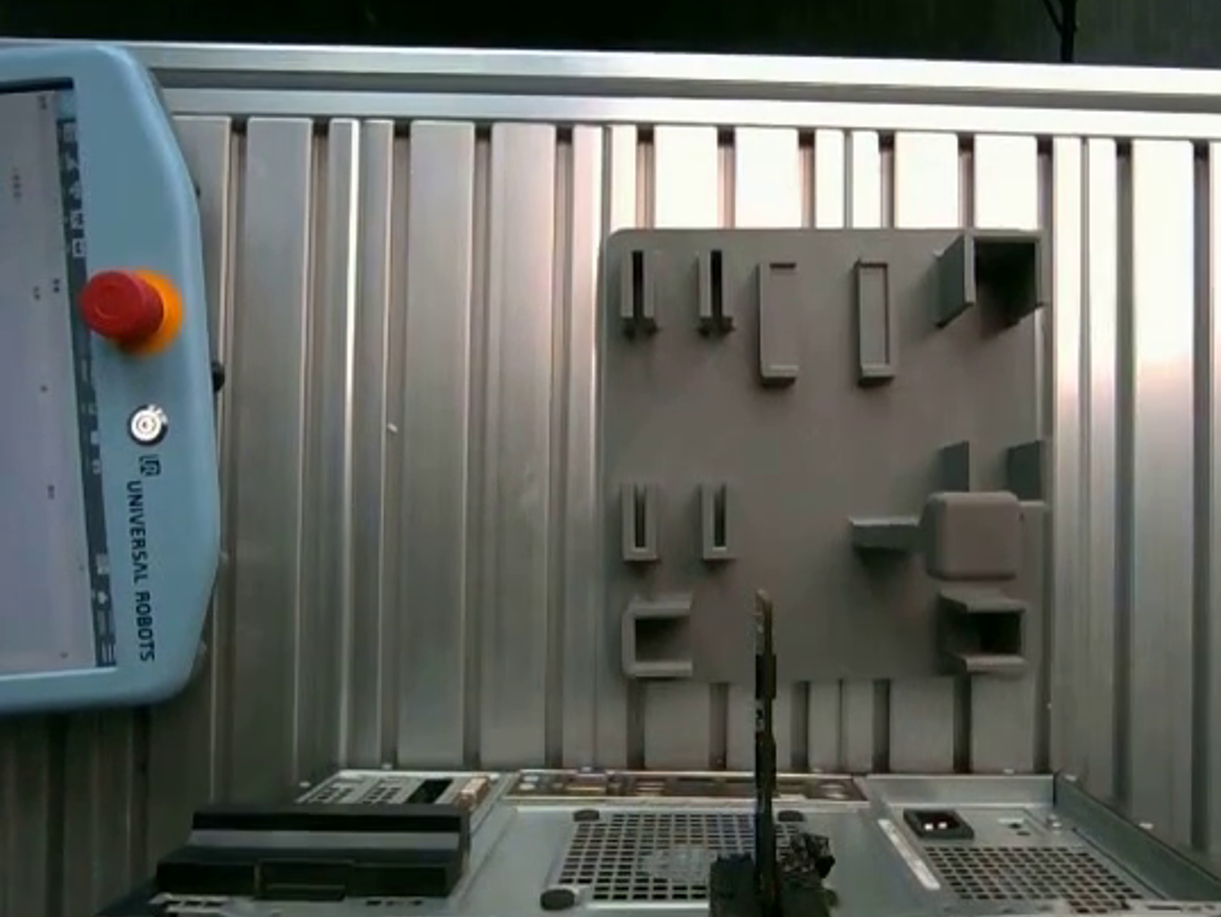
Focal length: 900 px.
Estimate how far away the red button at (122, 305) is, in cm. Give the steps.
Physical span ≈ 2.9 cm
Endpoints: (96, 332), (146, 282)
Span in pixels = √((146 − 96)² + (332 − 282)²) = 71 px
Depth = focal length × physical span / span in pixels = 900 × 2.9 / 71 = 36.8 cm
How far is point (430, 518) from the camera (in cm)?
43.1
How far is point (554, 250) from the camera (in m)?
0.436
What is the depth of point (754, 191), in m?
0.439
